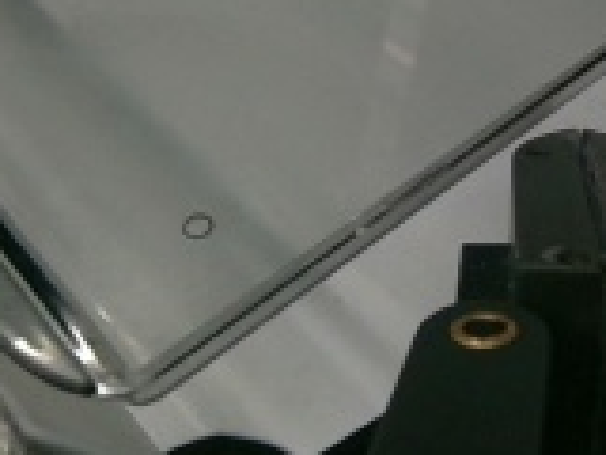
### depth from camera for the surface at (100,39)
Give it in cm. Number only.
15.6

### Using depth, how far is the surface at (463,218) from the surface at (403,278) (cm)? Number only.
1.2

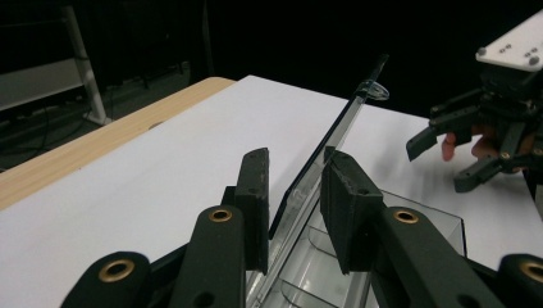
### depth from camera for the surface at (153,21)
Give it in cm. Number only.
210.3

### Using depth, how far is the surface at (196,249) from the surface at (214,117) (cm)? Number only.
41.4

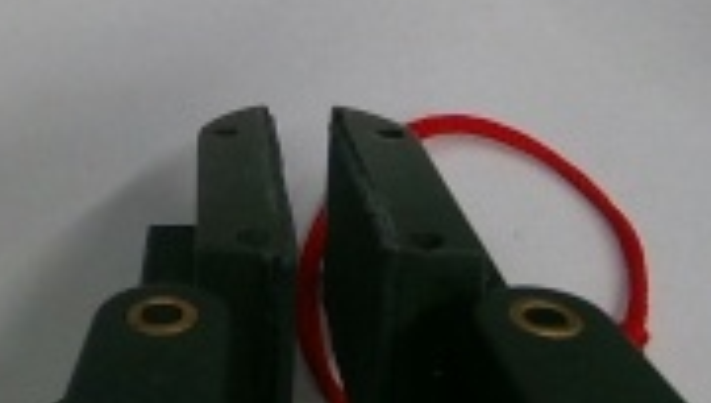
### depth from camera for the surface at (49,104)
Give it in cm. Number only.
12.0

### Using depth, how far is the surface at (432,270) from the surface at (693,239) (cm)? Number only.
7.3

